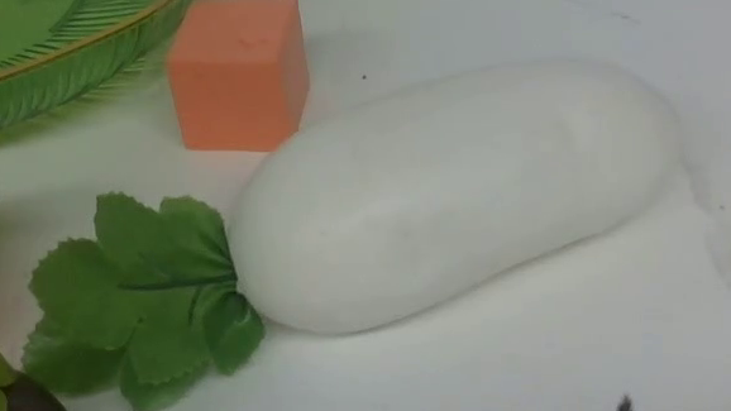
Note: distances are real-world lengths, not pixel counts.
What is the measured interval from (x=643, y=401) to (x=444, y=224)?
2.54 inches

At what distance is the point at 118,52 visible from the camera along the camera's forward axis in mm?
371

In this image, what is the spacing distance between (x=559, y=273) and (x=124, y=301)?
11.8 cm

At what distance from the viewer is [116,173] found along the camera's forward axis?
0.365m

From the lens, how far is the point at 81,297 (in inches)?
11.16

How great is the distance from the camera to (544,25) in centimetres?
41.0

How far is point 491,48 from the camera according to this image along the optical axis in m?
0.402

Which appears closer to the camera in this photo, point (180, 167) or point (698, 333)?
point (698, 333)

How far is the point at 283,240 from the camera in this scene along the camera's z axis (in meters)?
0.286

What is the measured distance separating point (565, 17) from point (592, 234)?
12.1cm

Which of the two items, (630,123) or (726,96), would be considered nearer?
(630,123)

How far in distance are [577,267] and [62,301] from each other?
139 mm

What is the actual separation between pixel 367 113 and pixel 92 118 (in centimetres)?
12.5

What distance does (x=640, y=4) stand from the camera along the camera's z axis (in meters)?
0.416

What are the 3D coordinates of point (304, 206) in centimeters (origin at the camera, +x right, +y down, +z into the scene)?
(-1.5, 0.0, 28.7)

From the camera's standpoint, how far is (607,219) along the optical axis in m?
0.316

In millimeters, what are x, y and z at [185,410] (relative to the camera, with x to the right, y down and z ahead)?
(-46, 52, 290)

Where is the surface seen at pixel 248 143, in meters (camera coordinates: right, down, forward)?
(-0.038, -0.020, 0.367)

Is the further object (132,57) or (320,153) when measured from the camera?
(132,57)

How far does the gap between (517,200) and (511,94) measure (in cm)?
2.9

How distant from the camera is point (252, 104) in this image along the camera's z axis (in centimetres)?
35.5
